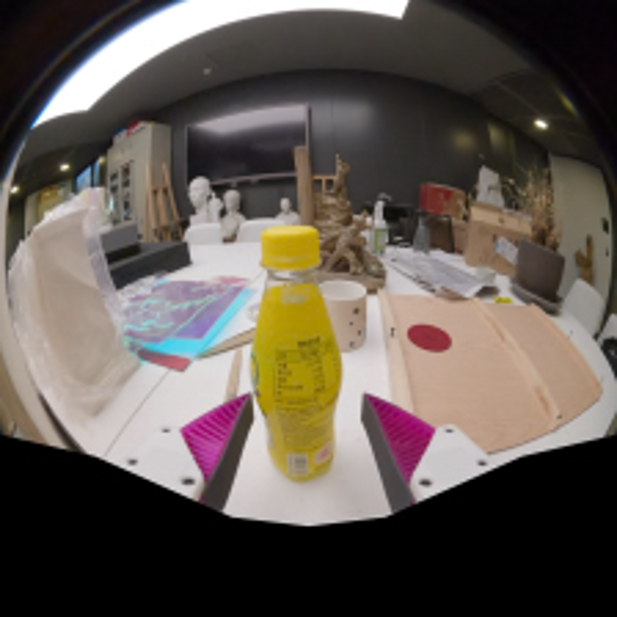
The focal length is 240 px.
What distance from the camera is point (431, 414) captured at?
0.843 ft

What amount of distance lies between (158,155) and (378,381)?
10.509ft

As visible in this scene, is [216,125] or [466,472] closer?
[466,472]

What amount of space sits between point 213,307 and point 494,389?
543mm

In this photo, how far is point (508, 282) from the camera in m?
0.727

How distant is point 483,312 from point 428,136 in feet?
8.324

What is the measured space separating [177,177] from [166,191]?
0.235 m

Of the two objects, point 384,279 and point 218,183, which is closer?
point 384,279

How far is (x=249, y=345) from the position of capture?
41.3cm

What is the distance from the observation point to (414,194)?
223.9 centimetres

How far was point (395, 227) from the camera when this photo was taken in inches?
82.98

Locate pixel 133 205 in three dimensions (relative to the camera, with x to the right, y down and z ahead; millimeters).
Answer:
(-2188, -1278, 2180)

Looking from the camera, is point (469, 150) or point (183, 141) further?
point (183, 141)

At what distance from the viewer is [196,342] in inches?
14.50

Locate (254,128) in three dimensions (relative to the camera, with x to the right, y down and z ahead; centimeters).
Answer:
(-58.6, -194.2, 201.2)

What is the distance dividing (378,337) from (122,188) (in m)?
3.414

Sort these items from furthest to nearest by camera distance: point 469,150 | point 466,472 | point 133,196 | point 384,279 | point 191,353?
point 133,196, point 469,150, point 384,279, point 191,353, point 466,472

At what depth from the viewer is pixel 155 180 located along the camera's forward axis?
210.7cm

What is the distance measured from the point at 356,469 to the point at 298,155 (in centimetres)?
69.3

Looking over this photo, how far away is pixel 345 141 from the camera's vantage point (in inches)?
82.00

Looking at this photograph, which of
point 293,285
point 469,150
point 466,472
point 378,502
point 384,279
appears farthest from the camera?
point 469,150

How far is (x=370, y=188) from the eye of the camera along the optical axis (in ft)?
7.487

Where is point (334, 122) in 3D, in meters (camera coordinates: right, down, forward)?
(0.274, -1.973, 1.988)
